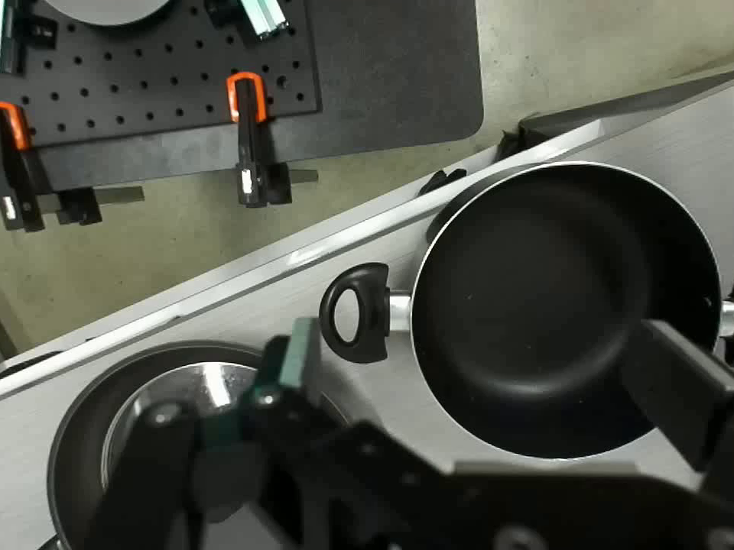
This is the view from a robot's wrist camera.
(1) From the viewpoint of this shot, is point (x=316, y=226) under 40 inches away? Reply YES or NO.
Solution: NO.
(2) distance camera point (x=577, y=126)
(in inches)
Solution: 39.5 inches.
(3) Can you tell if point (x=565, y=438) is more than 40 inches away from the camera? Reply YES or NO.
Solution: NO.
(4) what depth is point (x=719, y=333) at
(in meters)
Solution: 0.435 meters.
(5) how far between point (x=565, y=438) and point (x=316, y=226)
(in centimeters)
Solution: 108.8 centimeters.
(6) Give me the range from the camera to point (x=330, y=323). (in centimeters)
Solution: 44.6 centimeters.
